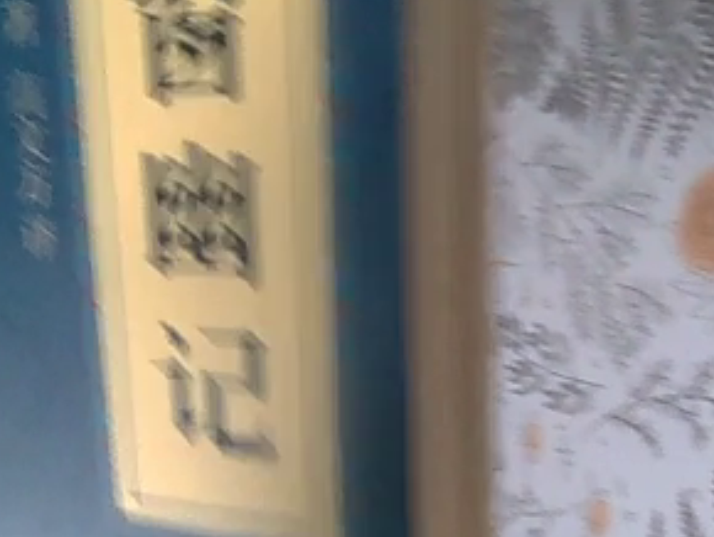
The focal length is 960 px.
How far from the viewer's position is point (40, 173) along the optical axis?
0.364 ft

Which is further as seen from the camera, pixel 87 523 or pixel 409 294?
pixel 87 523

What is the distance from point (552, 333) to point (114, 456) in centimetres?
34.4

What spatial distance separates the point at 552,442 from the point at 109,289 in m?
0.35

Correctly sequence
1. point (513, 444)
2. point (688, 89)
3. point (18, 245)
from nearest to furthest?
point (18, 245), point (688, 89), point (513, 444)

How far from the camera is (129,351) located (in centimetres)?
10.8

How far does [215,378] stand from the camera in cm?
10.1

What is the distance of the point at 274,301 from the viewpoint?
0.313 ft

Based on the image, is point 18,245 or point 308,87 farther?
point 18,245

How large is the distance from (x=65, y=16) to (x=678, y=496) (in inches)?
12.04

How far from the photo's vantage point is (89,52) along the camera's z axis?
0.10m

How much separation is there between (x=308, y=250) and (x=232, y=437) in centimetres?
2.3

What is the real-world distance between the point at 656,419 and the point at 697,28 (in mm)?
153

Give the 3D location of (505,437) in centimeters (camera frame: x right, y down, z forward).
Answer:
(7.3, 8.2, 46.0)

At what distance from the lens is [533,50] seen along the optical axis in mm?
479

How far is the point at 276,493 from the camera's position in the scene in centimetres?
9.9

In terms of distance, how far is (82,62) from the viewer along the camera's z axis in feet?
0.35

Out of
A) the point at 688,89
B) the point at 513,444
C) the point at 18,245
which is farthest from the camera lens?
the point at 513,444

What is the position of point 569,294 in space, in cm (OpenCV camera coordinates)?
(9.6, 1.2, 42.7)

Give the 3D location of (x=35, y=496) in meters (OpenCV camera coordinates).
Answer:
(-0.040, 0.029, 0.121)

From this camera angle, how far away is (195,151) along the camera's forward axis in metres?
0.10

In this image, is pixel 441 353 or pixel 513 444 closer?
pixel 441 353
